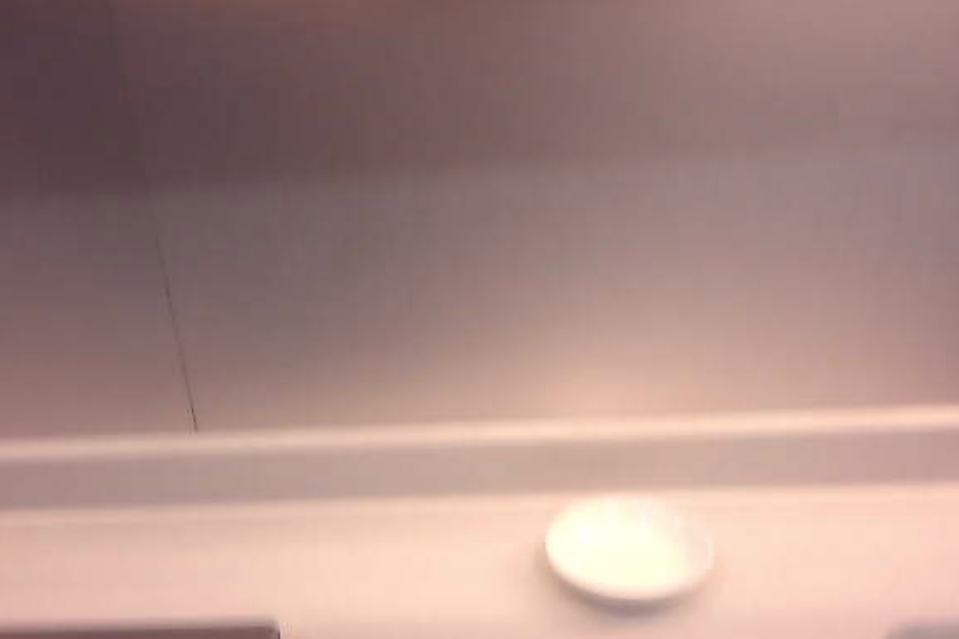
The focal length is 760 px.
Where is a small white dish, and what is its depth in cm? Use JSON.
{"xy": [631, 551], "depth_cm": 49.1}
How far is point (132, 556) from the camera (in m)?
0.529
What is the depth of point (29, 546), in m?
0.549
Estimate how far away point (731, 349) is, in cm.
53.8
